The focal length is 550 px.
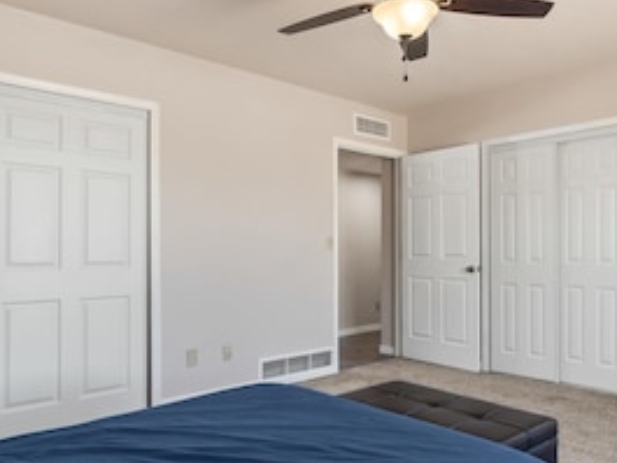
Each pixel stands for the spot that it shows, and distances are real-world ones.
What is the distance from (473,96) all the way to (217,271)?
2.77 metres

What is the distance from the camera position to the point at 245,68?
4.34 metres

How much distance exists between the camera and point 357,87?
4719mm

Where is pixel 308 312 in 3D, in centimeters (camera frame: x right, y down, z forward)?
(4, 71, 473)

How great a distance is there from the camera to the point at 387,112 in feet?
17.8

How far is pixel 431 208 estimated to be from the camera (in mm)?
5250

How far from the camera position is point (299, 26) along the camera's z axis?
273 cm

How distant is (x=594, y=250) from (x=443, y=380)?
1611mm

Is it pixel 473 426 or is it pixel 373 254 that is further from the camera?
pixel 373 254

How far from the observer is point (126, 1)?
129 inches

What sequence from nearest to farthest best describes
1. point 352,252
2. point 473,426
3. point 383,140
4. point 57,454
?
point 57,454
point 473,426
point 383,140
point 352,252

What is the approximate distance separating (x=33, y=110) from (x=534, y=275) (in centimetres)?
384

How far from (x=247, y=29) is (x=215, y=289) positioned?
1.85 metres

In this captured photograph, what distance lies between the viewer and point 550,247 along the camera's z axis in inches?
171

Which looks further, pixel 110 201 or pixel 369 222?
pixel 369 222

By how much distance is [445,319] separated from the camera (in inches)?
199

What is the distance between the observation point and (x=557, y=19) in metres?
3.23

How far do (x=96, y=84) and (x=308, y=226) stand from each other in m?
1.92

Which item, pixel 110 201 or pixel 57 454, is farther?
pixel 110 201

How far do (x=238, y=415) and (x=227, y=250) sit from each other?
2.42m

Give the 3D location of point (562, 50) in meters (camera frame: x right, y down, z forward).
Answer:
(1.82, -1.28, 3.73)

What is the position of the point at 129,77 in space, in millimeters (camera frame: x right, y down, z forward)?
(-1155, -1019, 3871)

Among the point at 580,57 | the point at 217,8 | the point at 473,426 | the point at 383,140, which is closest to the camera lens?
the point at 473,426
